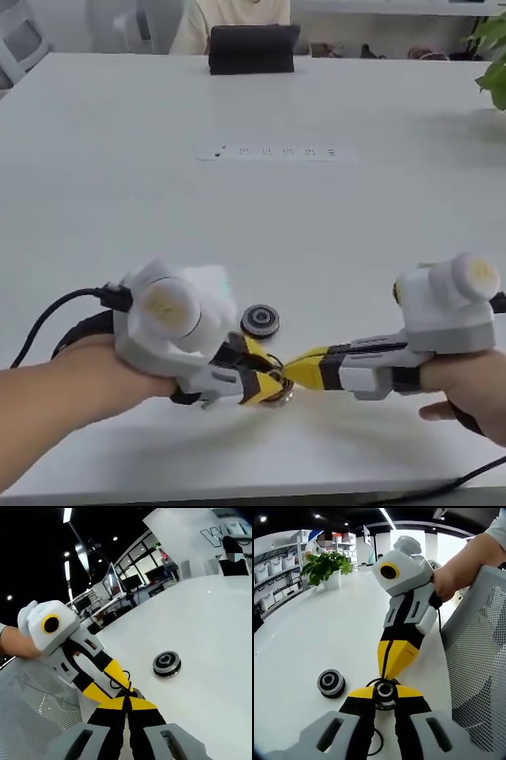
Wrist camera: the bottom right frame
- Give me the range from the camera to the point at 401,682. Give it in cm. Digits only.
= 14.5
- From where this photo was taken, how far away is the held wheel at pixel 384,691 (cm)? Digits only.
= 12.2
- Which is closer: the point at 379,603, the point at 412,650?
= point at 412,650
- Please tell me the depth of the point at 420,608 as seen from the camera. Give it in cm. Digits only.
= 12.0
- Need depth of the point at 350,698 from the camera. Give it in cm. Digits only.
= 7.9
